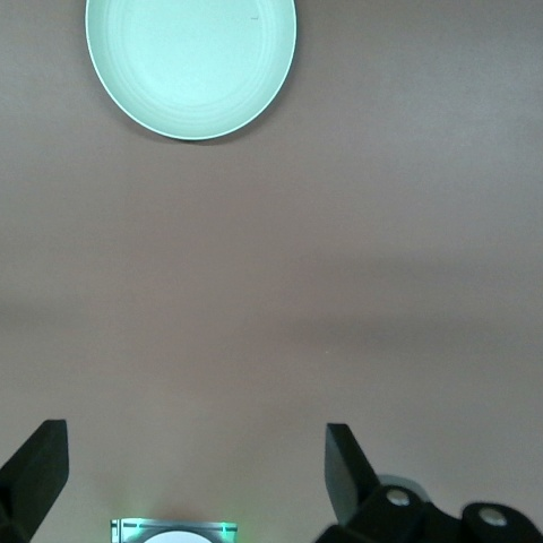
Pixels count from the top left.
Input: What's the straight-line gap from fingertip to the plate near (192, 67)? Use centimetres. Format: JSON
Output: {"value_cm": 44.4}
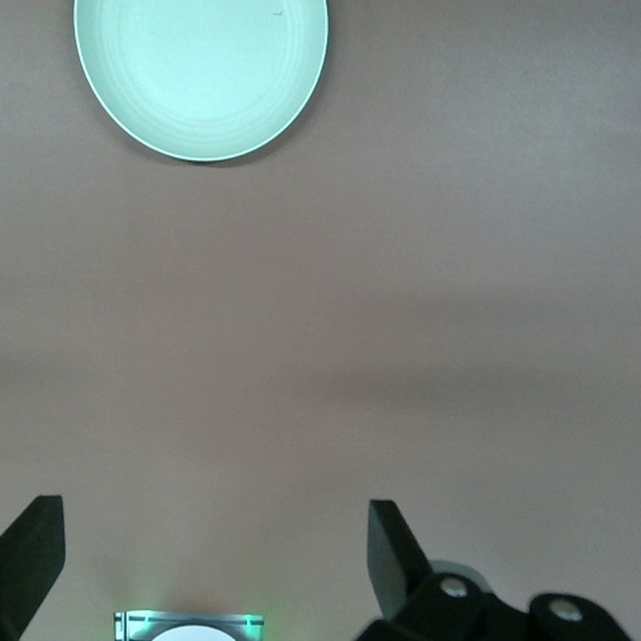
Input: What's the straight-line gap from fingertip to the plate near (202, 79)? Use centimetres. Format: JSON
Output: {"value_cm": 43.7}
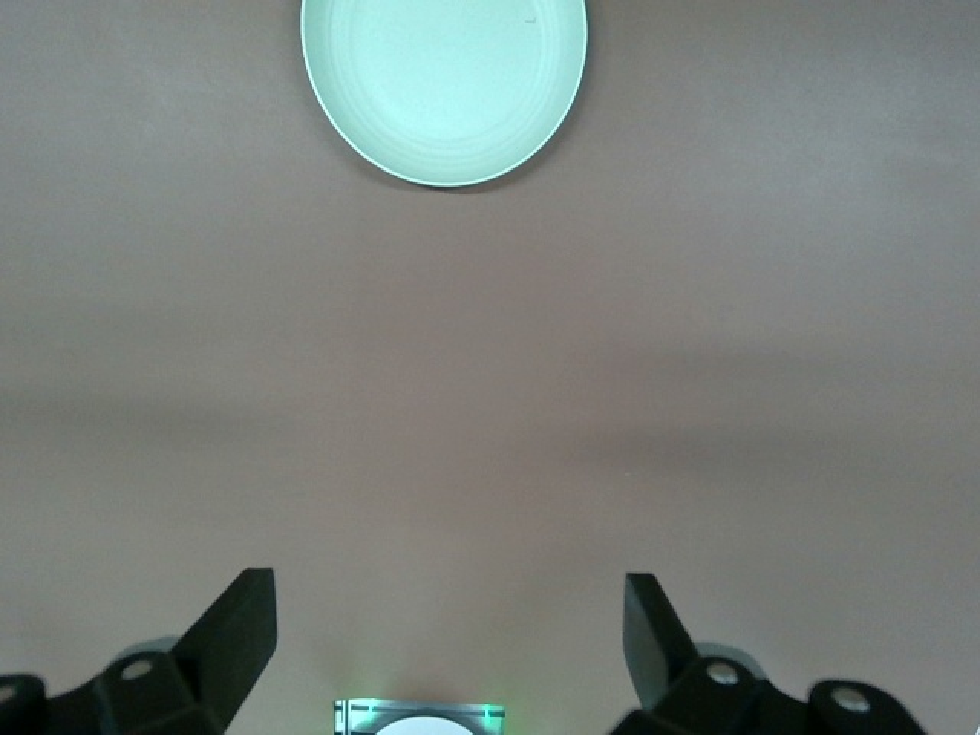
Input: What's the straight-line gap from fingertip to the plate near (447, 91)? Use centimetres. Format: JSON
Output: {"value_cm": 44.3}
